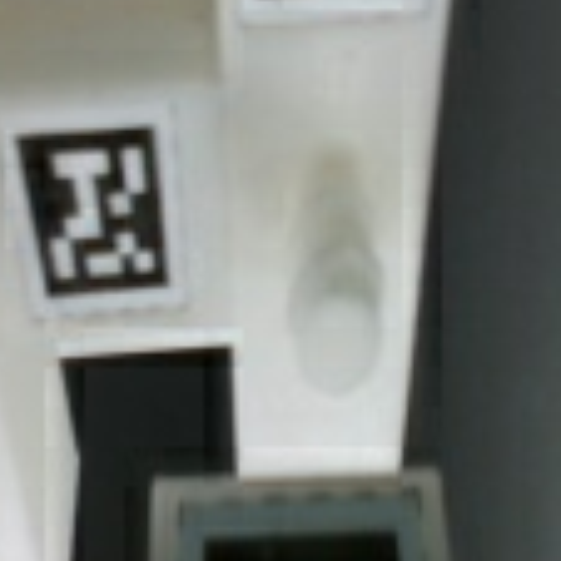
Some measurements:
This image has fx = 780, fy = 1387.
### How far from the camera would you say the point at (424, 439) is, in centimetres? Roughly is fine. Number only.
34

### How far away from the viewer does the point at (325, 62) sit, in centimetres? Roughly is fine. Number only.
11

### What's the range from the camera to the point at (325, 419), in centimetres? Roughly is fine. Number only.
15

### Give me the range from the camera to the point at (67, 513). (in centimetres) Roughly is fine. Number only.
18

